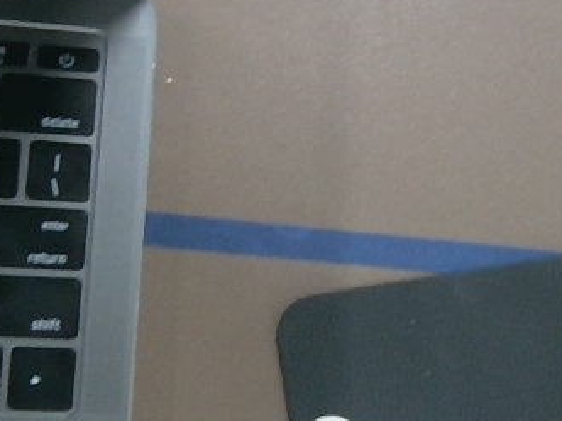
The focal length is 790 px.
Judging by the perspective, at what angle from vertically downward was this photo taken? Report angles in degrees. 13
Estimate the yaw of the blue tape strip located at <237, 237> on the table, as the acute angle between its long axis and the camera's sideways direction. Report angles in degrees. 4
